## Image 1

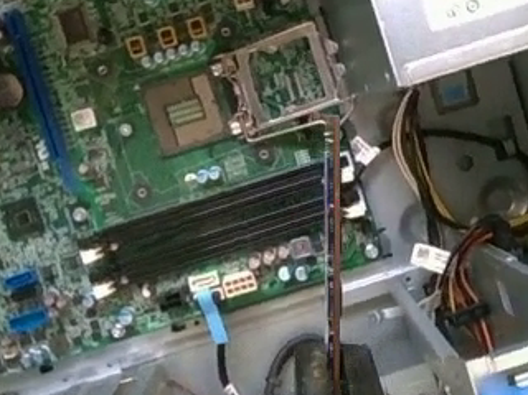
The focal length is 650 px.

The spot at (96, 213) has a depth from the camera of 38.7 centimeters.
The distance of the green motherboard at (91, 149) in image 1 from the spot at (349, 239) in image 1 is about 16.0 centimeters.
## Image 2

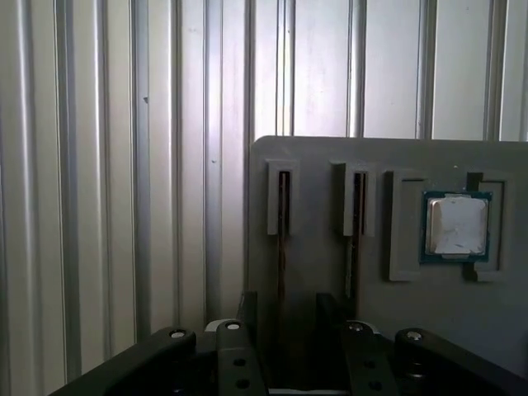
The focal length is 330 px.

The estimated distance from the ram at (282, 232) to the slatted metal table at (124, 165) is 9.5 centimeters.
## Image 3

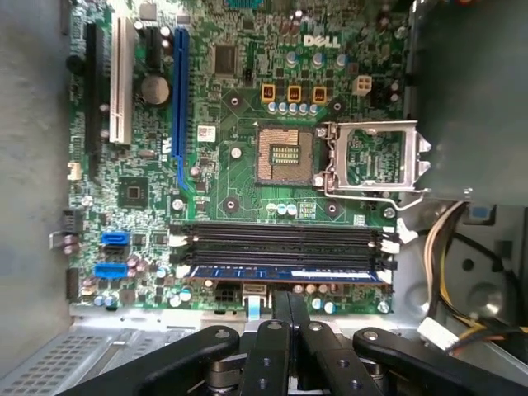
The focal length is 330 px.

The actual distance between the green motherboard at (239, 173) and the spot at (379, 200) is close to 10.0 centimeters.
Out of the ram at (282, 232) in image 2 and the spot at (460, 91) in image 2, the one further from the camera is the spot at (460, 91) in image 2.
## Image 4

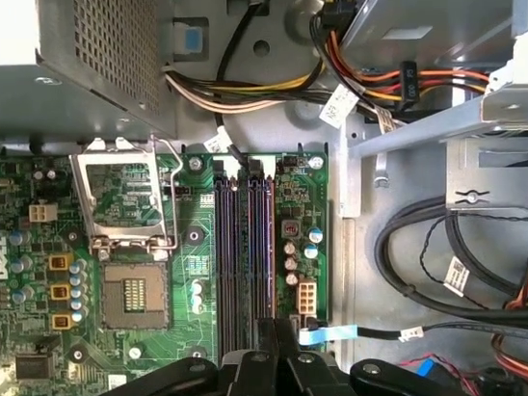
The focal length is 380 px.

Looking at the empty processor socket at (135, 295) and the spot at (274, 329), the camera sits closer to the spot at (274, 329).
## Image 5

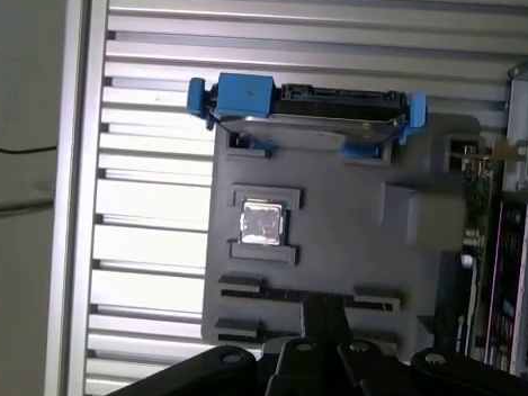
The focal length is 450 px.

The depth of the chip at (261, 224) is 35.8 centimeters.
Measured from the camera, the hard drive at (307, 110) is 21.6 centimeters away.
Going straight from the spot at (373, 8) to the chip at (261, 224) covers 20.0 centimeters.
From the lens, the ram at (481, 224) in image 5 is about 28.1 centimeters away.
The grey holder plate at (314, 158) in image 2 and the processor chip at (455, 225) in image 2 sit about 8.0 centimeters from each other.
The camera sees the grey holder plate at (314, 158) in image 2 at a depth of 17.2 centimeters.
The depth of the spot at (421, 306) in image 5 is 36.0 centimeters.
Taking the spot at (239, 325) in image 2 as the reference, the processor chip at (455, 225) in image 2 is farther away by 5.2 centimeters.
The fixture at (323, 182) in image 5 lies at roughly 36.2 centimeters from the camera.
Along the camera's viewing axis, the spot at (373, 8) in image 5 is 35.6 centimeters out.
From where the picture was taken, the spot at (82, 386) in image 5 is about 40.2 centimeters away.
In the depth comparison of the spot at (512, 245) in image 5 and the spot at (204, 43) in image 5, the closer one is the spot at (512, 245) in image 5.
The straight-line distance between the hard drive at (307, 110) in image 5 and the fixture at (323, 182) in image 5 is 15.2 centimeters.
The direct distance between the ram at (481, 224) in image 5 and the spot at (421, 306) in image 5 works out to 10.7 centimeters.
